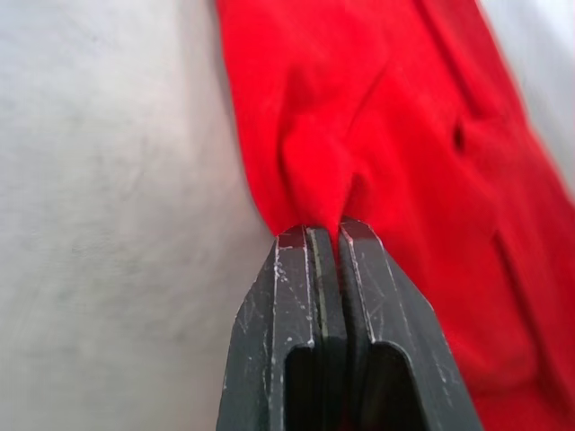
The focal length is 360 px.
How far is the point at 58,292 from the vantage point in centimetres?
7.2

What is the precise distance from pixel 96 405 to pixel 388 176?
0.100m

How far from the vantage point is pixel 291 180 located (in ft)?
0.319

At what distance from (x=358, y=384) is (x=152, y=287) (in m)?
0.050

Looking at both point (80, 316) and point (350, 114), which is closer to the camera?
point (80, 316)

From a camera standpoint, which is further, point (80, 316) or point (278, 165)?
point (278, 165)

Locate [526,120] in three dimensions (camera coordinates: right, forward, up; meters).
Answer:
(0.135, 0.197, 0.052)

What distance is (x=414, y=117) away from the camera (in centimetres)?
13.6

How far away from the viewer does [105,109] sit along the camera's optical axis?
0.090 meters

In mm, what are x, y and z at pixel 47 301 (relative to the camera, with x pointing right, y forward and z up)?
(-49, 71, -18)

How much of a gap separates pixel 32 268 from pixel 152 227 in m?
0.025

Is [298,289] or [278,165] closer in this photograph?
[298,289]

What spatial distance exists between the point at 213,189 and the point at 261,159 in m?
0.016

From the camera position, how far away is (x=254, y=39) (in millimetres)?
110

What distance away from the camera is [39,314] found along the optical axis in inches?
2.75

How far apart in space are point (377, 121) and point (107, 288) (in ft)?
0.331

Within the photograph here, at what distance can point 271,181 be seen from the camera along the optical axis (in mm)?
98

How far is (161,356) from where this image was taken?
0.077 m

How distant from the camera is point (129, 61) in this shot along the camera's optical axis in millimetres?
99

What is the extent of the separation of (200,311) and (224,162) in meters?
0.040

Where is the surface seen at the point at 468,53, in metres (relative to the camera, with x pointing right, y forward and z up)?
(0.099, 0.193, 0.088)
